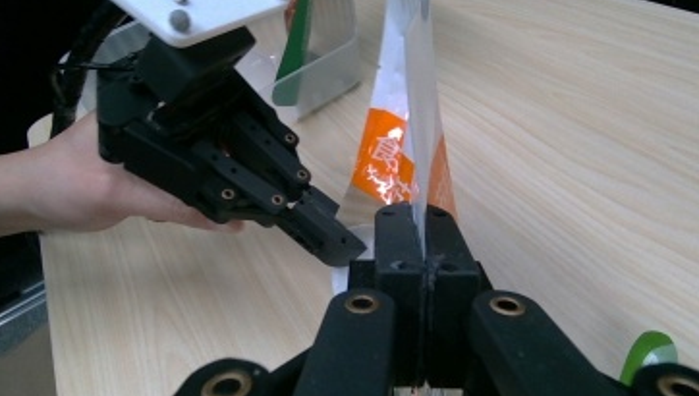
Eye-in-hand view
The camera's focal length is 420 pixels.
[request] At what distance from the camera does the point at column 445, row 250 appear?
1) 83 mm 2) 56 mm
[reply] 1
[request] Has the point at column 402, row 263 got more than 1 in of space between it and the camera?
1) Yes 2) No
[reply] 1
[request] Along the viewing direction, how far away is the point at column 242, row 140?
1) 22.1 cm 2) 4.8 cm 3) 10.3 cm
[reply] 1
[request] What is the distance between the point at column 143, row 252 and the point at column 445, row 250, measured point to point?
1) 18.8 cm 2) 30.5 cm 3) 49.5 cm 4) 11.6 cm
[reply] 2
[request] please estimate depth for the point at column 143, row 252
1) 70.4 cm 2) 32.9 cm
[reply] 2
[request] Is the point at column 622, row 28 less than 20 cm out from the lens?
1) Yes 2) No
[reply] 2
